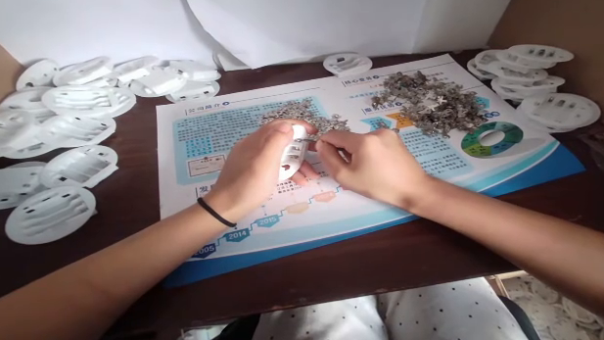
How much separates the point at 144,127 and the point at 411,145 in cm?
32.0

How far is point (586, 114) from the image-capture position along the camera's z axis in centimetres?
29.6

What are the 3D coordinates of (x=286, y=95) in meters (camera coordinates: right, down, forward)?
(-0.020, -0.131, 0.411)

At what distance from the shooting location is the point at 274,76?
47.0cm

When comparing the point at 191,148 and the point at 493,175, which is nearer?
the point at 493,175

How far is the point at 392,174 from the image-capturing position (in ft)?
0.82

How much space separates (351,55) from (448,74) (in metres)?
0.15

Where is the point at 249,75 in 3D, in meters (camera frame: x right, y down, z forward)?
(-0.077, -0.186, 0.461)

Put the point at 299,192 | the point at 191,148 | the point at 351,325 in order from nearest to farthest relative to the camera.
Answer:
the point at 299,192, the point at 191,148, the point at 351,325

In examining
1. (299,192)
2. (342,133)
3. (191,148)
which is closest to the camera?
(342,133)

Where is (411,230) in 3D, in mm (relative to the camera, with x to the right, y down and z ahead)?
(100, 73, 281)

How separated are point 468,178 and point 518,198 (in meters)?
0.05

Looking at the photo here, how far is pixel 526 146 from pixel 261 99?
32.6cm

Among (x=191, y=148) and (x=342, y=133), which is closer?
(x=342, y=133)

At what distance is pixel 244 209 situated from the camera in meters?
0.27

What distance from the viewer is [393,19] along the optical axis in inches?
15.34

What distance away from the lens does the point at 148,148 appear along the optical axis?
1.242 ft

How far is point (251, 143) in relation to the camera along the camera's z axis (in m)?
0.27

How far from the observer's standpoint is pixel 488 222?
8.95 inches

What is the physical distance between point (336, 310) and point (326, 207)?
0.723ft

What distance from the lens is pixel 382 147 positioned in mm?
247

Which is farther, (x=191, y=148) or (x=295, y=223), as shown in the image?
(x=191, y=148)

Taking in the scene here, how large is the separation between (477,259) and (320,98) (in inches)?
11.59
